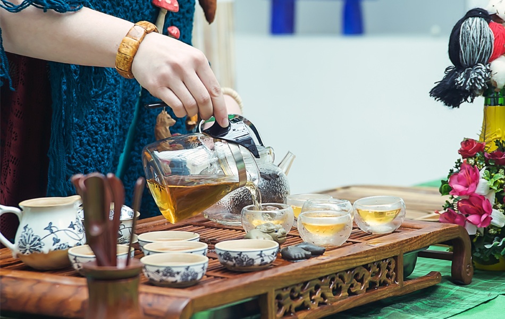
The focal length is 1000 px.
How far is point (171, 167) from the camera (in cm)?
115.9
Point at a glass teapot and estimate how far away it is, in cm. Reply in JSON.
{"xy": [200, 168], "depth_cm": 116.9}
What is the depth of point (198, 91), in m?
1.135
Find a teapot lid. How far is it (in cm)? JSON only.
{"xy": [236, 133], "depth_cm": 117.4}
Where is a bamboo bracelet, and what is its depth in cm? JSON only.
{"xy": [132, 47], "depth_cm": 114.2}
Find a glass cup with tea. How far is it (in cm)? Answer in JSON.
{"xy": [379, 213], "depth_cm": 120.0}
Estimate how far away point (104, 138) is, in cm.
136.5
